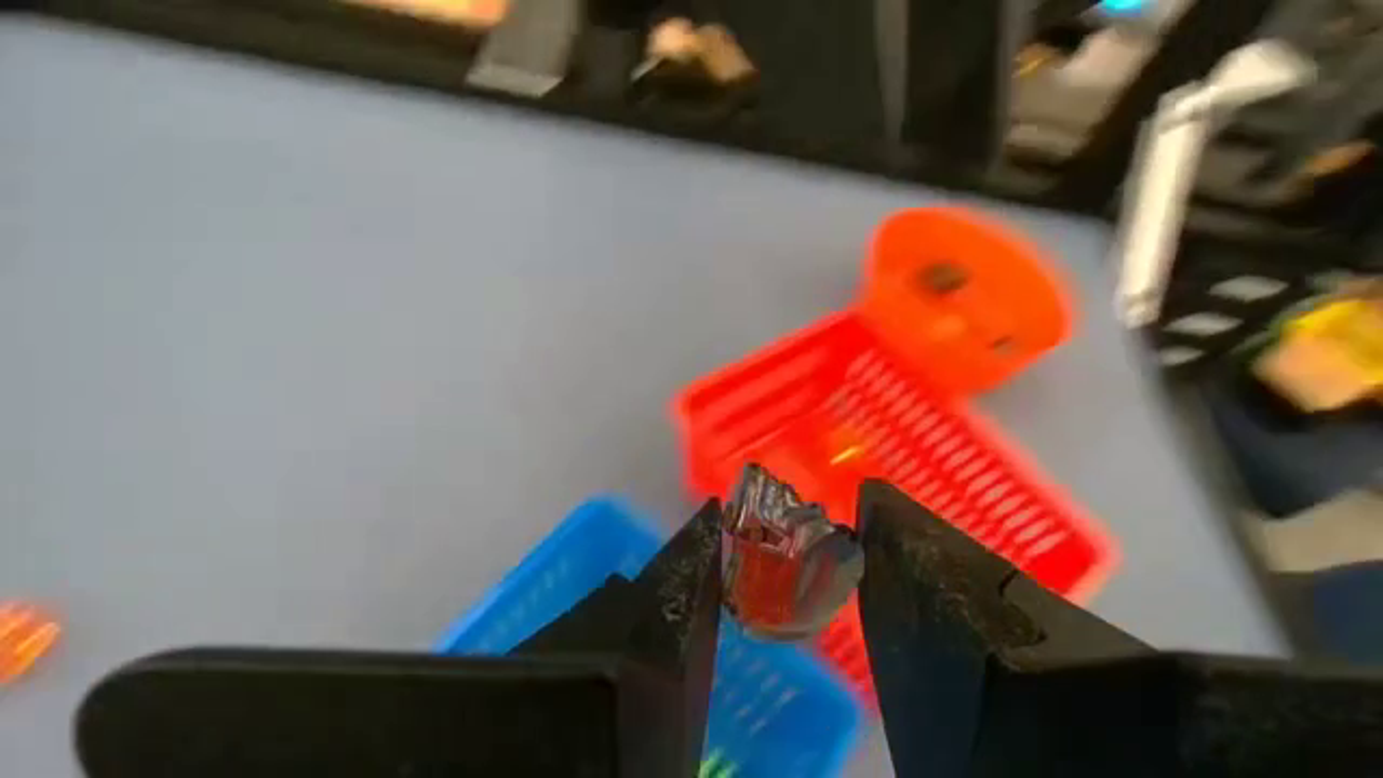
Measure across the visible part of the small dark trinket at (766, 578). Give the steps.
Physical size ≈ 1.9 cm
Opposite edges: (739, 621), (816, 504)
Size in the image = √((816 − 739)² + (621 − 504)²) = 140 px
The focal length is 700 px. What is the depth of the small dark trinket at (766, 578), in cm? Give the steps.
Depth = focal length × physical size ÷ size in the image = 700 × 1.9 ÷ 140 = 9.5 cm
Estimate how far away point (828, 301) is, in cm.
41.5
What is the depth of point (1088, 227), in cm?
52.5
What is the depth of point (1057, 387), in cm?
41.3
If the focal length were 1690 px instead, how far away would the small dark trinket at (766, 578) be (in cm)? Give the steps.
Depth = focal length × physical size ÷ size in the image = 1690 × 1.9 ÷ 140 = 22.9 cm
